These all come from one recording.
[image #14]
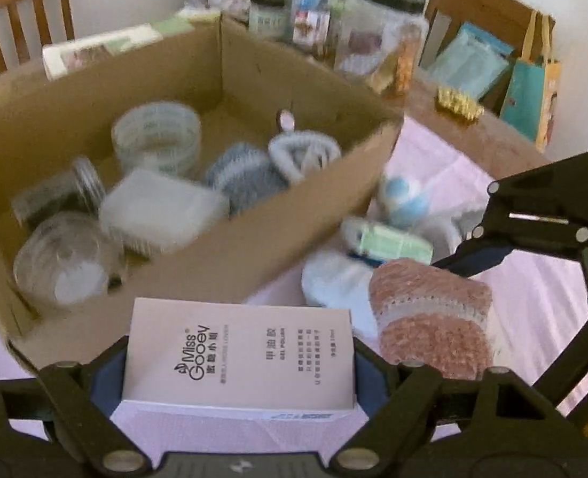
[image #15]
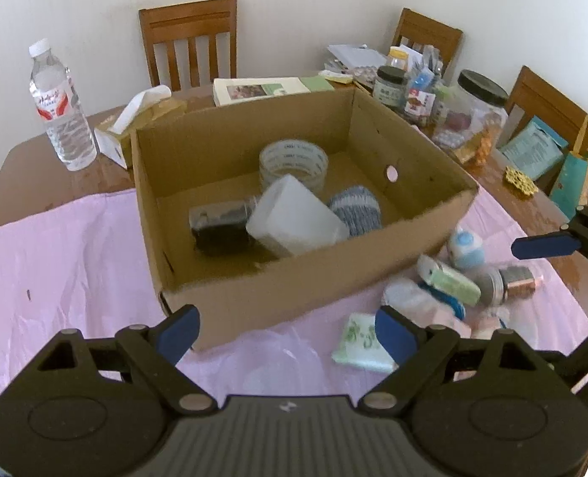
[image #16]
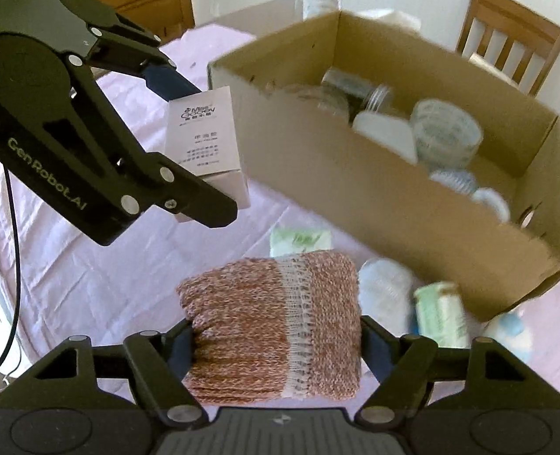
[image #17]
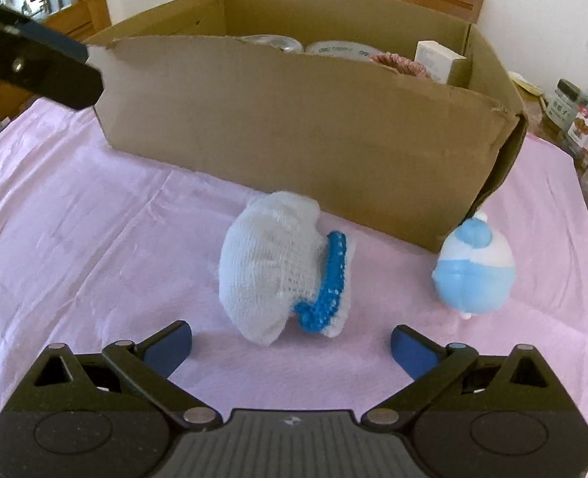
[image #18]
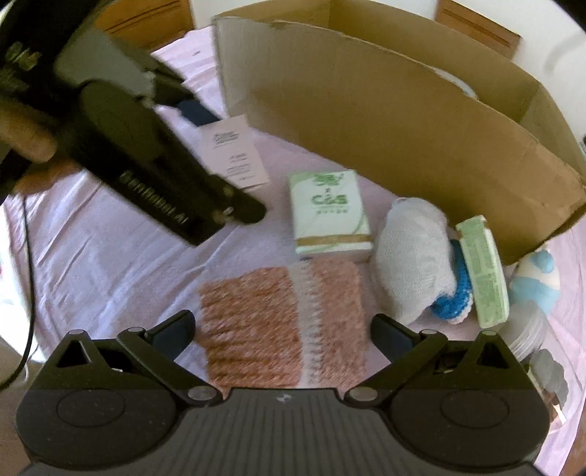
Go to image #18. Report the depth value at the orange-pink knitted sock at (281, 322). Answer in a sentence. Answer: The orange-pink knitted sock at (281, 322) sits about 0.116 meters away.
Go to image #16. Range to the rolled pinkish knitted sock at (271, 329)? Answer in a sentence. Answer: I'd estimate 0.112 meters.
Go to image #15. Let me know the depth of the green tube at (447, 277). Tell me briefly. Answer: About 0.266 meters.
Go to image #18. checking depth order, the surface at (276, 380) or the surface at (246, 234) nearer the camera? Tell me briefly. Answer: Closer: the surface at (276, 380)
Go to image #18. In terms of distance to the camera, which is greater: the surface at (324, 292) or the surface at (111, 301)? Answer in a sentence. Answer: I'd go with the surface at (111, 301).
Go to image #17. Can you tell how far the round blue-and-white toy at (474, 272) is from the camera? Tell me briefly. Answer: About 0.128 meters from the camera.
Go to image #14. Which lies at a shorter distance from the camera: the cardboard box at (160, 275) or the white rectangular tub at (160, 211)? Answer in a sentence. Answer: The cardboard box is closer.
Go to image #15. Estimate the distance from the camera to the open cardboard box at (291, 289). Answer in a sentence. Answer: That's 0.226 meters.
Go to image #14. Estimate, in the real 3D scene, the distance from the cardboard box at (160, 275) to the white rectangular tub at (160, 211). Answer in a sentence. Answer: I get 0.119 meters.
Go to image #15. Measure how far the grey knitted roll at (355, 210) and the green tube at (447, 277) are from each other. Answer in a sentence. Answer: It's about 0.117 meters.
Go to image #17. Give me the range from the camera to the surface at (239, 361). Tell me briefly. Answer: Somewhere near 0.140 meters.
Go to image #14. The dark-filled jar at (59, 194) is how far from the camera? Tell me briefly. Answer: Close to 0.270 meters.
